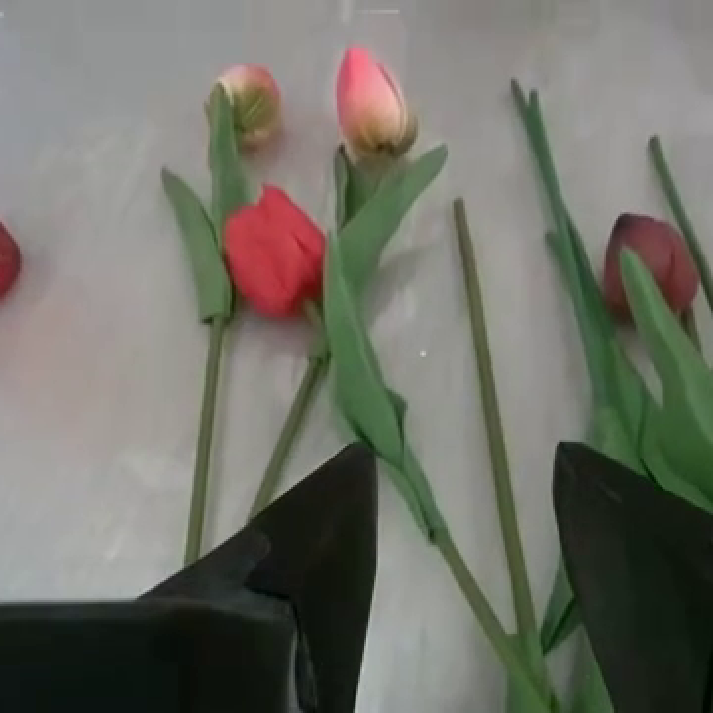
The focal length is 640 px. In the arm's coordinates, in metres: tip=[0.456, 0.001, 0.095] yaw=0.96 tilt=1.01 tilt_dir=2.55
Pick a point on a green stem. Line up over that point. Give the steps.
Green stem: pixel (484, 377)
Spot straight below the gripper: (451, 627)
Gap right in the image ≈ 0.015 m
Gap up in the image ≈ 0.084 m
Image right, in the arm's axes = (cos(yaw), sin(yaw)) = (cos(0.96), sin(0.96)) = (0.574, 0.819)
Image up, in the arm's axes = (-sin(yaw), cos(yaw)) = (-0.819, 0.574)
Move = gap right × image right + gap up × image up = 0.015 × (0.574, 0.819) + 0.084 × (-0.819, 0.574) = (-0.060, 0.061) m
Goal = tip + move = (0.456, 0.001) + (-0.060, 0.061) = (0.396, 0.062) m
Length of the move = √((-0.060)² + 0.061²) = 0.086 m
Lined up before the move (within 0.02 m)? 0.086 ≥ 0.02, so no
